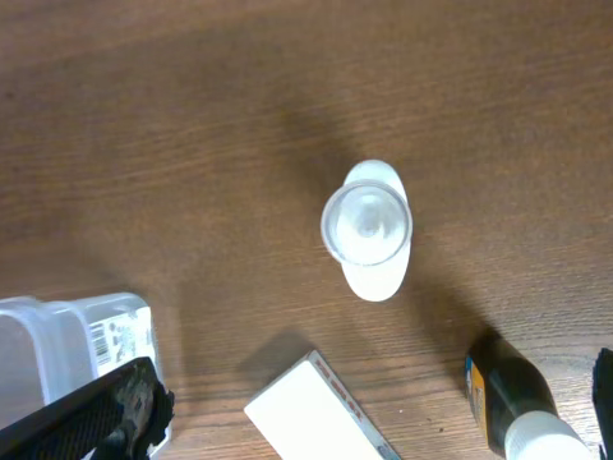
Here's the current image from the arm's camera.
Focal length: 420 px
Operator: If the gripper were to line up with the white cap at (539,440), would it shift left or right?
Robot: For the white cap at (539,440), it's right.
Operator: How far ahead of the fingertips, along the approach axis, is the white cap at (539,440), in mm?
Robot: Approx. 40 millimeters.
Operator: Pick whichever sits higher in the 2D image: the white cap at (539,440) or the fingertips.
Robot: In the 2D image, the fingertips appear higher than the white cap at (539,440).
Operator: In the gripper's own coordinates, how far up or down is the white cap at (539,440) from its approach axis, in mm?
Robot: Go 70 millimeters down.
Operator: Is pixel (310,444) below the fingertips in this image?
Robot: Yes.
